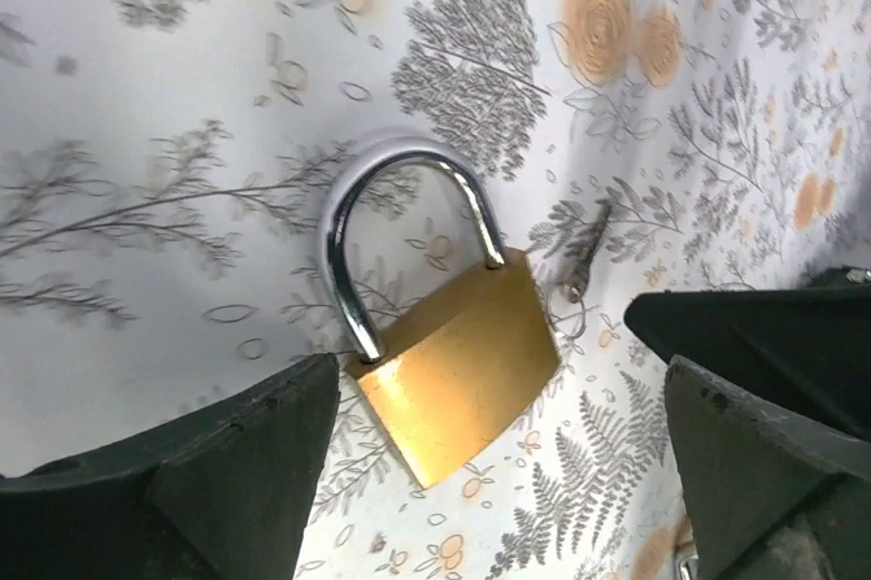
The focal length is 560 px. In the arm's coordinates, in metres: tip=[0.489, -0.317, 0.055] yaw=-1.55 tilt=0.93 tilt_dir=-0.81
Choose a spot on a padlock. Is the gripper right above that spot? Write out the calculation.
Padlock: pixel (458, 367)
Going straight down, the gripper lands at: (447, 344)
Gap right in the picture ≈ 0.004 m
Gap up in the picture ≈ -0.009 m
Picture right, in the arm's axes = (cos(yaw), sin(yaw)) = (cos(-1.55), sin(-1.55)) = (0.021, -1.000)
Picture up, in the arm's axes = (-sin(yaw), cos(yaw)) = (1.000, 0.021)
Move = gap right * picture right + gap up * picture up = 0.004 * (0.021, -1.000) + (-0.009) * (1.000, 0.021) = (-0.009, -0.004) m
Target = tip + move = (0.489, -0.317) + (-0.009, -0.004) = (0.480, -0.321) m
Length of the move = sqrt((-0.009)^2 + (-0.004)^2) = 0.010 m
Lined up (within 0.02 m)? 0.010 < 0.02, so yes
